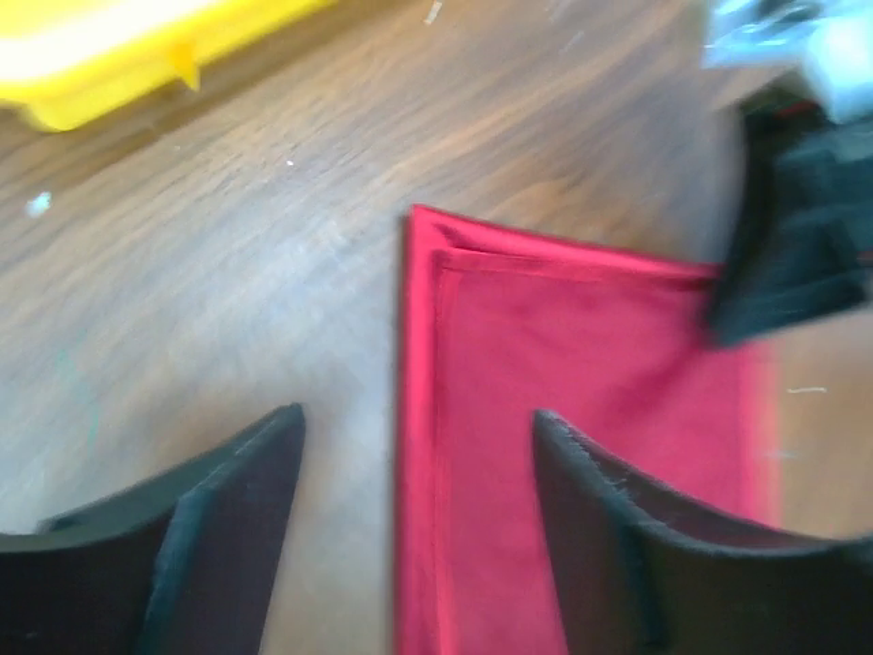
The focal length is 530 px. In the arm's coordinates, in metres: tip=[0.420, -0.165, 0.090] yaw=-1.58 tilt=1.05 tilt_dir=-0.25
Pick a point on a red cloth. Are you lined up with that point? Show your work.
Red cloth: at (523, 324)
Where the gripper would land if lowered straight down: (348, 418)
Error right in the image: about 0.086 m
Error up in the image: about 0.046 m
Image right, in the arm's axes = (cos(yaw), sin(yaw)) = (cos(-1.58), sin(-1.58)) = (-0.009, -1.000)
Image up, in the arm's axes = (-sin(yaw), cos(yaw)) = (1.000, -0.009)
Move = error right * image right + error up * image up = 0.086 * (-0.009, -1.000) + 0.046 * (1.000, -0.009) = (0.045, -0.086) m
Target = tip + move = (0.420, -0.165) + (0.045, -0.086) = (0.465, -0.251) m
Distance to move = sqrt(0.045^2 + (-0.086)^2) = 0.097 m
Lined up (within 0.02 m)? 0.097 >= 0.02, so no
